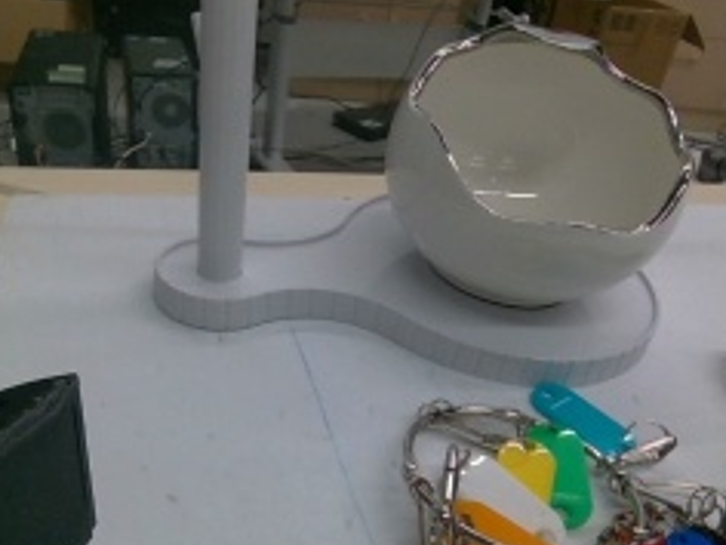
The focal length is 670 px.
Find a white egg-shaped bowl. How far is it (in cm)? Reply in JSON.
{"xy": [533, 167], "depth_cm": 35.5}
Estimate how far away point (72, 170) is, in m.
0.435
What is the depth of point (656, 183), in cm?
30.3
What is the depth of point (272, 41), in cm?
171.9
